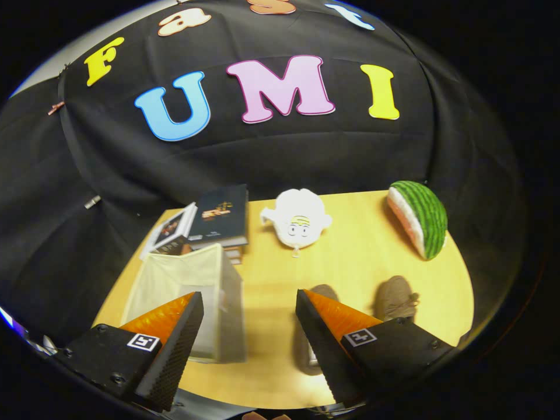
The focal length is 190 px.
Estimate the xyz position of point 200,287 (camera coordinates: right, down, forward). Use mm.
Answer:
(-196, 228, 417)

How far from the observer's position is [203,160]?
734 mm

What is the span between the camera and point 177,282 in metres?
0.40

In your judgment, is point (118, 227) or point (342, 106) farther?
point (118, 227)

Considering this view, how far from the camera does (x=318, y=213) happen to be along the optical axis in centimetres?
51.7

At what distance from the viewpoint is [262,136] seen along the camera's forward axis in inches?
27.40

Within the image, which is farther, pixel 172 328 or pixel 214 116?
pixel 214 116

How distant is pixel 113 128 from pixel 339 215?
41.85 inches

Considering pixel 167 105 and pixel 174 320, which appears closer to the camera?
pixel 174 320

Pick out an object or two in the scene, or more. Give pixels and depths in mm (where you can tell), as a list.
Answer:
- tabletop (355, 263): 455 mm
- watermelon-slice plush (420, 219)
- storage box (189, 285): 416 mm
- white plush toy (297, 221): 493 mm

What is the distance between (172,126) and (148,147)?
16.9 cm

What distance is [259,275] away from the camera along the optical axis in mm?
473

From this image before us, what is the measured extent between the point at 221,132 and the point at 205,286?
0.63 m

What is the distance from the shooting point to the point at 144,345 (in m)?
0.05

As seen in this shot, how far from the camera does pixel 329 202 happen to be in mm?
720

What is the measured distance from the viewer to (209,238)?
44.6 cm

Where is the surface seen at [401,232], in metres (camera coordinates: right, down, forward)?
(0.382, 0.073, 0.507)

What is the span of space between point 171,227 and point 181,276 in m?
0.24
